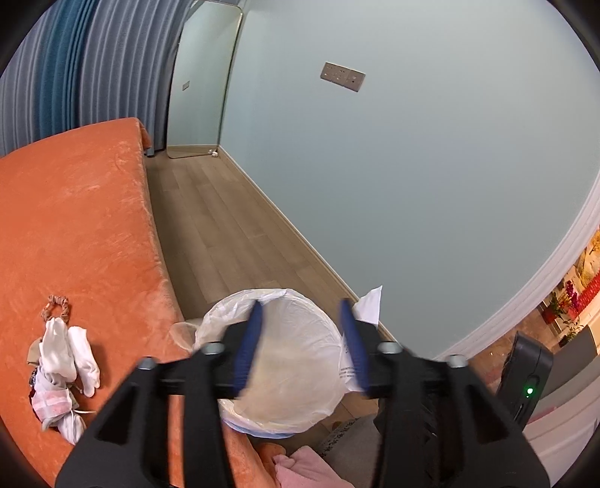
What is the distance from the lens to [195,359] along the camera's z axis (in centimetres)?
7.5

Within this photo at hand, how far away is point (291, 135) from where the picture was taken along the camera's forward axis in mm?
1144

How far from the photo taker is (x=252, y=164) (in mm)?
1496

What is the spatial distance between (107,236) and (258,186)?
1177 mm

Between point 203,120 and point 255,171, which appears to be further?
point 203,120

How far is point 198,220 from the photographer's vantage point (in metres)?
1.203

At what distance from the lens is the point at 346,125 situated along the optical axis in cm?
88.1

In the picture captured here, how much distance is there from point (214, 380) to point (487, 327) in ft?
2.958

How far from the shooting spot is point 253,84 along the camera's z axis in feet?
4.207

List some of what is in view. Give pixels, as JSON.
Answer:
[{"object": "white-lined trash bin", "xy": [284, 360]}, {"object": "scrunchie", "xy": [56, 305]}, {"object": "orange bed", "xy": [74, 232]}]

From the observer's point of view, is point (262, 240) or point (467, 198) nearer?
point (467, 198)

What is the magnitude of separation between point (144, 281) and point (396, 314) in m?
0.934

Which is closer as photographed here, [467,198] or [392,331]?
[467,198]

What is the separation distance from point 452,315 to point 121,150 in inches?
56.39

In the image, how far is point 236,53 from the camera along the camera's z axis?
1351mm

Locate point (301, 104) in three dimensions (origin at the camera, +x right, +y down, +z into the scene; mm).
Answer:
(3, -713, 1031)

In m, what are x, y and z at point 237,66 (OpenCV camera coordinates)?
(-0.507, -1.413, 1.383)

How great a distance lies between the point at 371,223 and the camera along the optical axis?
0.923m
